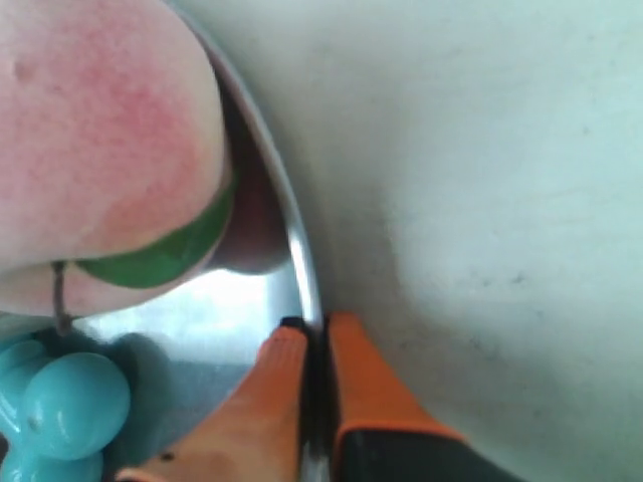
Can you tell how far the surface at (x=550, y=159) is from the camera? About 106 millimeters
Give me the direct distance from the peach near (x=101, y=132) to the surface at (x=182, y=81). About 17 millimeters
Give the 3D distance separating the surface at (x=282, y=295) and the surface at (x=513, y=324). About 55 millimeters
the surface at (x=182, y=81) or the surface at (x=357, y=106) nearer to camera The surface at (x=182, y=81)
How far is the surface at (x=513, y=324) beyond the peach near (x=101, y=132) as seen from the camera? About 27 millimeters
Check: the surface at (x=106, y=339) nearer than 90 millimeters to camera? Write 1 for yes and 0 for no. 0
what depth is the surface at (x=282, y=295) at About 127 millimeters
